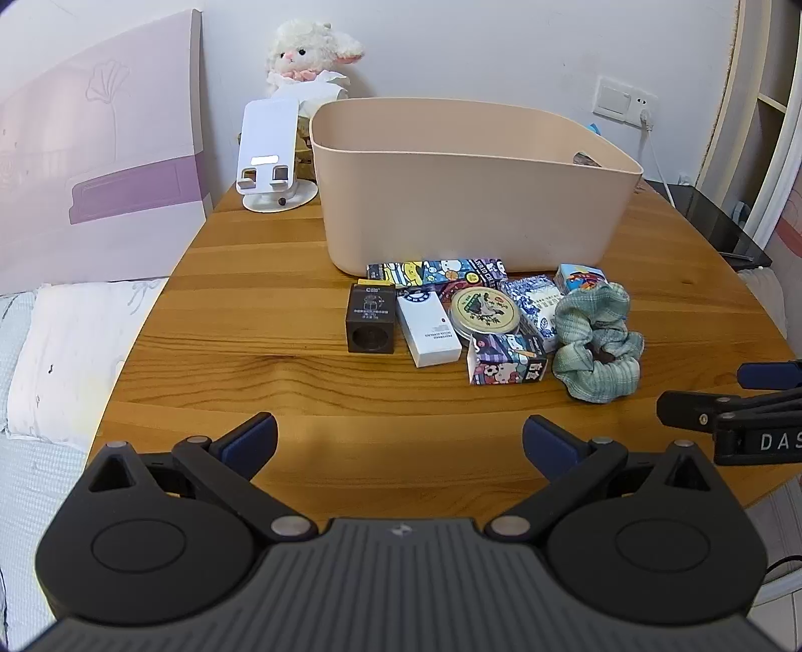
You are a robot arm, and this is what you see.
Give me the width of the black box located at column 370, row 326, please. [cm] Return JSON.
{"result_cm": 3.3}

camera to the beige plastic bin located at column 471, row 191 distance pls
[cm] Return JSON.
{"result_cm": 25.0}

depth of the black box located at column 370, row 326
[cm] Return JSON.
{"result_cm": 24.3}

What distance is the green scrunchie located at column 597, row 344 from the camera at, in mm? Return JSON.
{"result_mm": 250}

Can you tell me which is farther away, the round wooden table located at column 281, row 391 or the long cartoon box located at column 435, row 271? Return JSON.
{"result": "long cartoon box"}

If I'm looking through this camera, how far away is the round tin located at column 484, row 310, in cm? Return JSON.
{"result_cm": 26.8}

